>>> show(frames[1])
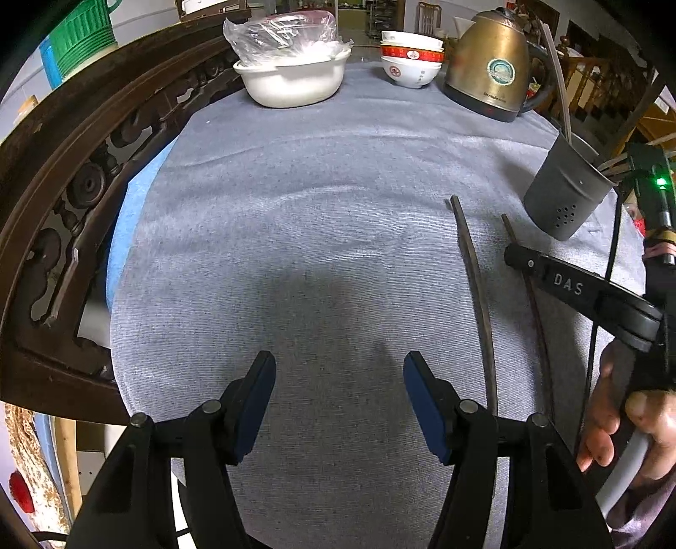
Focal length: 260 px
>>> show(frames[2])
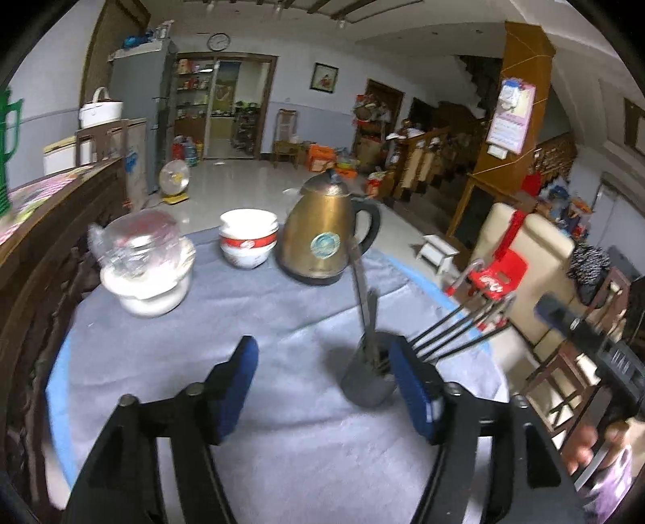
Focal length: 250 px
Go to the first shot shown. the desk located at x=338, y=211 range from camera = 21.0 centimeters.
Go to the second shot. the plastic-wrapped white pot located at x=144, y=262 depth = 29.7 centimeters.
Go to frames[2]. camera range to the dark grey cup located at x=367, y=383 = 28.4 centimeters.
